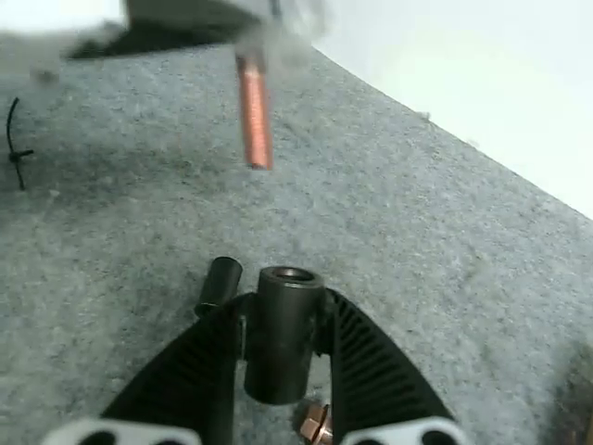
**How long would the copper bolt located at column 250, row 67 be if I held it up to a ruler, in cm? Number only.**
3.4

